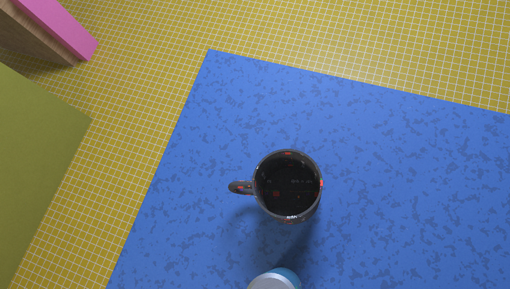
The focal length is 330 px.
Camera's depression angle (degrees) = 70
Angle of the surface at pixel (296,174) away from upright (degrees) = 90
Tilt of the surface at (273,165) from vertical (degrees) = 0
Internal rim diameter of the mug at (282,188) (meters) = 0.078
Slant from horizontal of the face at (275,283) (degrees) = 0
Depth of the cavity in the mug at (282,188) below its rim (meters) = 0.081
